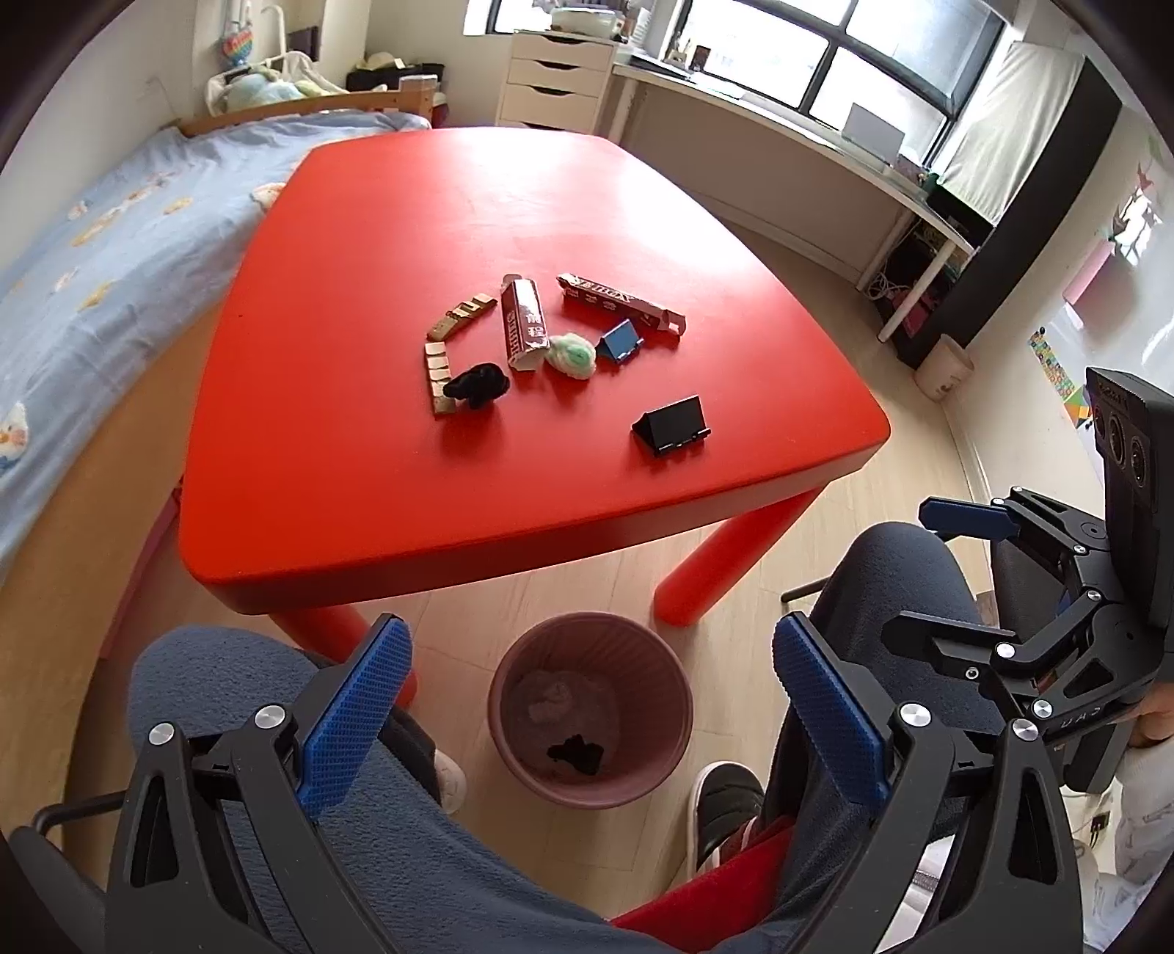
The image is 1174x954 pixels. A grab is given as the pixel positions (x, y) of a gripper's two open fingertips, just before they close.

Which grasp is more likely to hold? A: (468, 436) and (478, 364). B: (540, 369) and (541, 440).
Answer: A

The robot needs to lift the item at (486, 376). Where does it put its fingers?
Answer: [[410, 418], [534, 379]]

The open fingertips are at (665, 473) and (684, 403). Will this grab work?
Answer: No

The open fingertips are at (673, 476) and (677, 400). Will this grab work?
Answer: No

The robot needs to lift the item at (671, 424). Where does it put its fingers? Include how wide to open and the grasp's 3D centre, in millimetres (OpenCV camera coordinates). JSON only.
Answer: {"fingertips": [[612, 448], [721, 415]], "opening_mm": 81, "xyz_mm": [45, -38, 252]}

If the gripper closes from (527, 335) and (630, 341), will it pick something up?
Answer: No

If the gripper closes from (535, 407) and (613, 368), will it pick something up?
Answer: No

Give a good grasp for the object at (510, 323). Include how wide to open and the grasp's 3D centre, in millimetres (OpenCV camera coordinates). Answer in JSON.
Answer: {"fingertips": [[493, 338], [553, 331]], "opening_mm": 39, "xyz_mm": [-43, -102, 269]}

